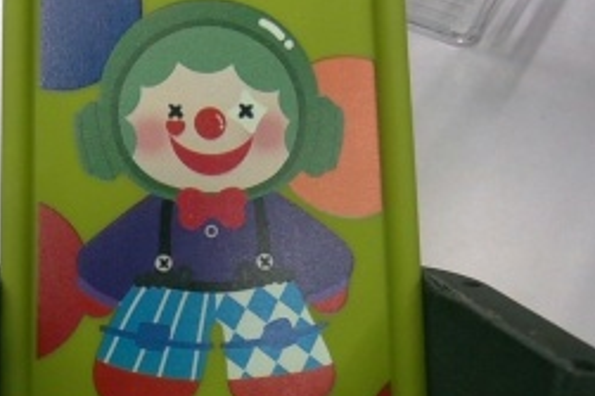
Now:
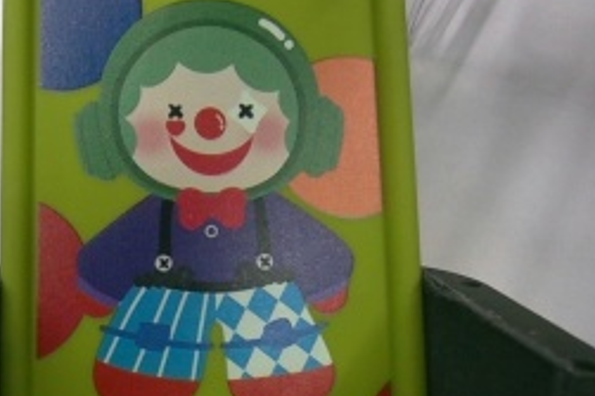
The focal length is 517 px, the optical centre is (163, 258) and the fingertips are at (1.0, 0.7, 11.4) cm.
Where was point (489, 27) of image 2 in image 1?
[558, 24]
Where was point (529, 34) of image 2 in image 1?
out of view
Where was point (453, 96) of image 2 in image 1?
[522, 92]
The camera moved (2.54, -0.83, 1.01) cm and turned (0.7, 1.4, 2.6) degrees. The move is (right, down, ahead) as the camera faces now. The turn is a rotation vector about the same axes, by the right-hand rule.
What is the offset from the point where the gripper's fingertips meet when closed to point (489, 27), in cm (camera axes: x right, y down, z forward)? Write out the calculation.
Match in image 1: (558, 24)
Lens distortion: small
With the camera's turn undone = (558, 24) rotated by (-0.7, -1.4, -2.6) degrees = (526, 19)
Parallax in x = 526 - 489 = 37 px
Pixels from centre = 526 - 163 = 363 px
Depth = (focal length * move right - pixels from centre * move ahead) / parallax = (517 * 2.54 - 363 * 1.01) / 37 = (1313.18 - 366.63) / 37 = 946.55 / 37 = 25.6 cm
Right of the camera ~ 16.4 cm
Down from the camera ~ -11.6 cm
Offset = (right, down, depth) - fingertips = (16.4, -11.6, 25.6) - (1.0, 0.7, 11.4) = (15.4, -12.3, 14.2) cm
Between the fingers? no
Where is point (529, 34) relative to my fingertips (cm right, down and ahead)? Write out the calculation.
Match in image 1: out of view, so can't triangulate
Estimated depth ~ 24.7 cm
Right of the camera ~ 17.7 cm
Down from the camera ~ -10.9 cm
Offset = (right, down, depth) - fingertips = (17.7, -10.9, 24.7) - (1.0, 0.7, 11.4) = (16.7, -11.6, 13.3) cm
Between the fingers? no
